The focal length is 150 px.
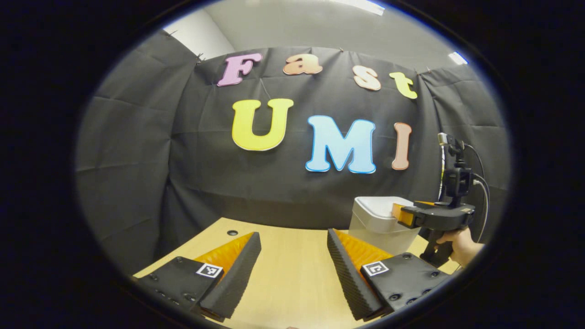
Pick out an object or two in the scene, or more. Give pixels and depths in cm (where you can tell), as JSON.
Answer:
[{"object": "garbage bin", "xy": [380, 223], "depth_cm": 29.6}, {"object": "cable", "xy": [486, 195]}, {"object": "pale wood desktop", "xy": [288, 273], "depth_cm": 39.2}]

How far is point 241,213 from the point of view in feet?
2.610

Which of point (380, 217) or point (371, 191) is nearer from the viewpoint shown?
point (380, 217)

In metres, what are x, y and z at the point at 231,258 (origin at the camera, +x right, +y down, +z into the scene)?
(-0.047, 0.080, 0.087)

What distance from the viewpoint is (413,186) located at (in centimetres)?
73.6

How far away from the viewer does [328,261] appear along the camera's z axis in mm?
470

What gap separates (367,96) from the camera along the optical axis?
725 mm

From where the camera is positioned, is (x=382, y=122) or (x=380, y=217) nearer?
(x=380, y=217)

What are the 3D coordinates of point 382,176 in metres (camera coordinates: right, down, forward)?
(0.533, 0.051, 0.744)

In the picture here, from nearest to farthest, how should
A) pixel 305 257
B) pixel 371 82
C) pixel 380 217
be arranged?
pixel 380 217 → pixel 305 257 → pixel 371 82

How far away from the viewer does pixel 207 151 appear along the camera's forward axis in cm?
78.3

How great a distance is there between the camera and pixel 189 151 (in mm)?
791

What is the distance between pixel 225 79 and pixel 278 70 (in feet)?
1.237

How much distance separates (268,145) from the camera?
0.764 m

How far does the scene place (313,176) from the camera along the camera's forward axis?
2.503 ft

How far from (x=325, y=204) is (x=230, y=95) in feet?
3.098

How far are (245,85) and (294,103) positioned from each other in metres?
0.361

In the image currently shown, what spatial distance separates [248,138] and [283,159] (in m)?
0.235
